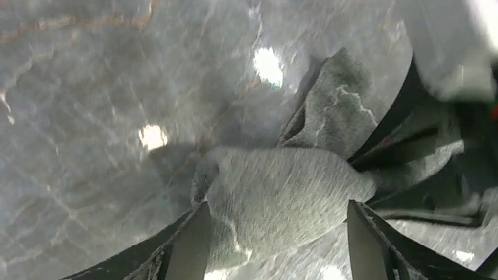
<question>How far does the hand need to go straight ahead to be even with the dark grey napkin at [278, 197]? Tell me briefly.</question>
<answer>2.4 cm.</answer>
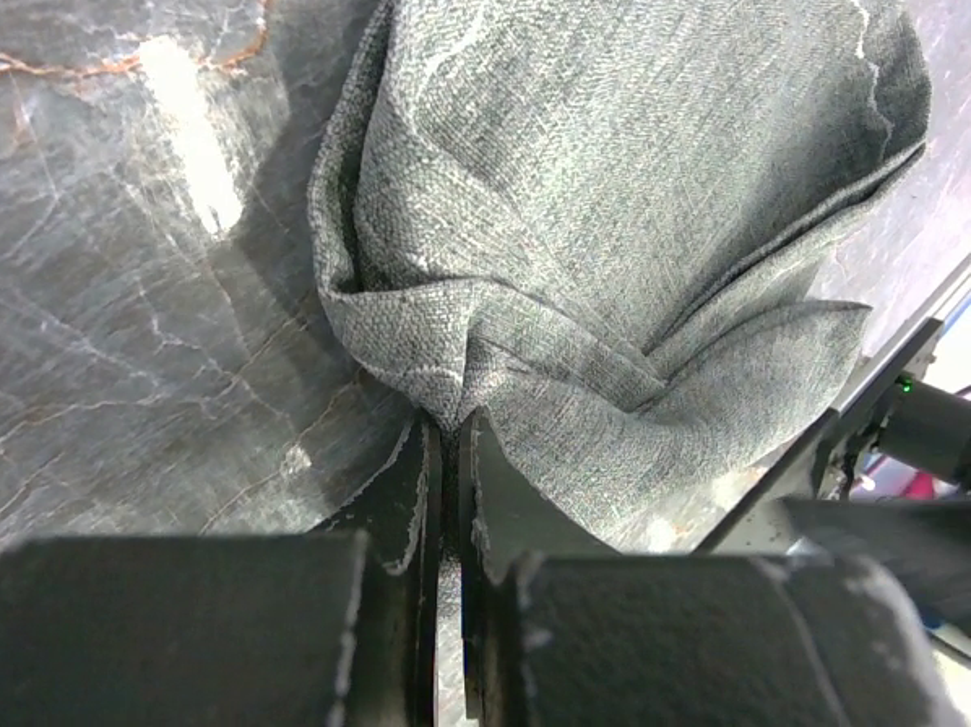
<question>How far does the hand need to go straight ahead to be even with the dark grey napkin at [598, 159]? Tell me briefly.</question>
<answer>5.8 cm.</answer>
